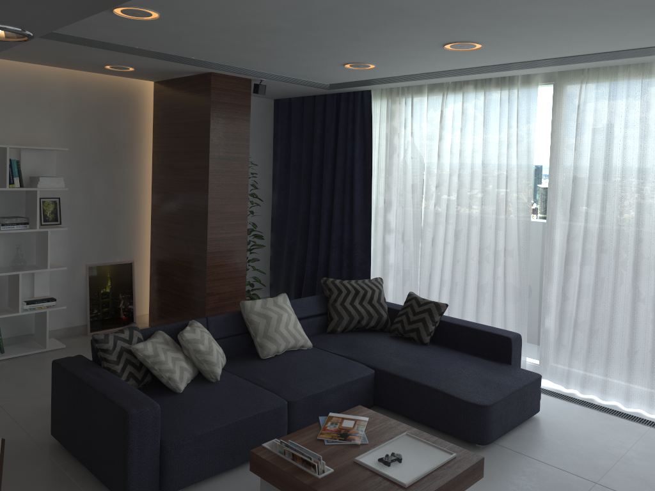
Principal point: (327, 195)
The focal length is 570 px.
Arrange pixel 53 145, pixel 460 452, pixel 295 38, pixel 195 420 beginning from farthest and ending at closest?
pixel 53 145 > pixel 295 38 > pixel 195 420 > pixel 460 452

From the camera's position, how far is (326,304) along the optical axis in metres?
4.96

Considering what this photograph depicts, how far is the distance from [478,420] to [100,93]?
4.47 m

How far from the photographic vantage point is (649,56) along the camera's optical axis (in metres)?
3.86

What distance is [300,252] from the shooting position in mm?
6657

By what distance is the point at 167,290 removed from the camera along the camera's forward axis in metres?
5.65

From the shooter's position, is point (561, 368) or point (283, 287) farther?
point (283, 287)

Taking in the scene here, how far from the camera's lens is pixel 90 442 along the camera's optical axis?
3.04 m

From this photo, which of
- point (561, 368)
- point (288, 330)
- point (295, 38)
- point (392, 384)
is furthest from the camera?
point (561, 368)

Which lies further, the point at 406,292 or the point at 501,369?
the point at 406,292

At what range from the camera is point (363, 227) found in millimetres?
6017

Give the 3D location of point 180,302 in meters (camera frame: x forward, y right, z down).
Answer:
(5.49, -1.43, 1.04)

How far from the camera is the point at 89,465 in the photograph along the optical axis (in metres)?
3.05

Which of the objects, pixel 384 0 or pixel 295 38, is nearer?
pixel 384 0

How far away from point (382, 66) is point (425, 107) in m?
1.13

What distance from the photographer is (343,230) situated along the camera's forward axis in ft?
20.3

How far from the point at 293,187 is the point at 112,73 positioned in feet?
7.79

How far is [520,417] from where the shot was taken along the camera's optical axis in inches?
150

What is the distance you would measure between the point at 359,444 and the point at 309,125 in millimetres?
4278

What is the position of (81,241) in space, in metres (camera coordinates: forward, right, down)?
(5.50, -2.40, 0.46)

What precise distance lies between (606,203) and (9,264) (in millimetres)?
4921

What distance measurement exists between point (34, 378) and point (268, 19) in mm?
3333

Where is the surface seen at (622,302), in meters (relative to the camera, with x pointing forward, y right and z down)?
(4.26, 2.22, 0.81)
